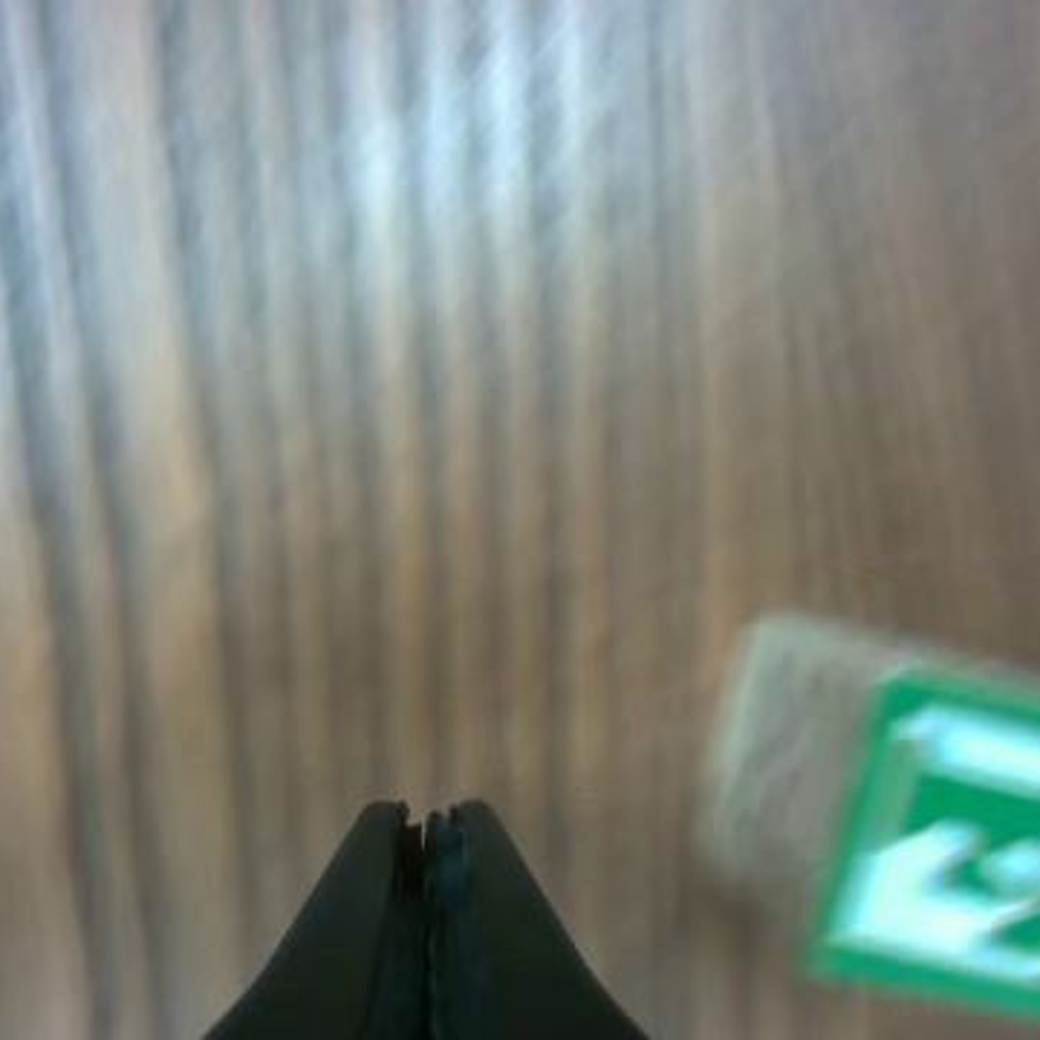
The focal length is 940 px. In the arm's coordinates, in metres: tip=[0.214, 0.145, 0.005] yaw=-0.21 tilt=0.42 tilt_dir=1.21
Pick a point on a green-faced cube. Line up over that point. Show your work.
Green-faced cube: pixel (1003, 819)
Spot straight below the gripper: (419, 793)
Offset right in the image ≈ 0.056 m
Offset up in the image ≈ 0.006 m (as if seen from straight overhead; perspective puts the point's pixel below the landing spot)
Image right, in the arm's axes = (cos(yaw), sin(yaw)) = (cos(-0.21), sin(-0.21)) = (0.978, -0.208)
Image up, in the arm's axes = (-sin(yaw), cos(yaw)) = (0.208, 0.978)
Move = offset right × image right + offset up × image up = 0.056 × (0.978, -0.208) + 0.006 × (0.208, 0.978) = (0.056, -0.006) m
Goal = tip + move = (0.214, 0.145) + (0.056, -0.006) = (0.270, 0.139) m
Distance to move = √(0.056² + (-0.006)²) = 0.056 m
Lined up before moving (within 0.02 m)? 0.056 ≥ 0.02, so no
